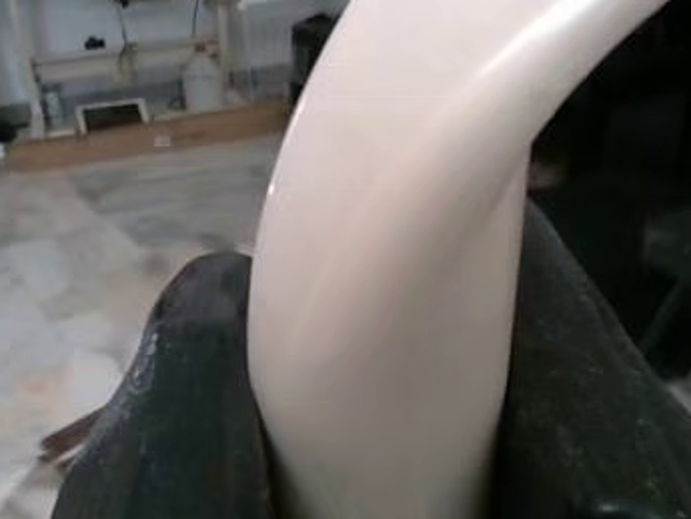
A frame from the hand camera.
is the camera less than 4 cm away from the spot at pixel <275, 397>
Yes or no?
no

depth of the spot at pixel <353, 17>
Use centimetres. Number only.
7.0

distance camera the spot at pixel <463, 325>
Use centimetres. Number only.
5.9

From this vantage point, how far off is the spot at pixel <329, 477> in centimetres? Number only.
6.3

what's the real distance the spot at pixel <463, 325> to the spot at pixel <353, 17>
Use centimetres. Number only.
2.9

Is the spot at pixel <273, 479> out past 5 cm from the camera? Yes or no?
yes

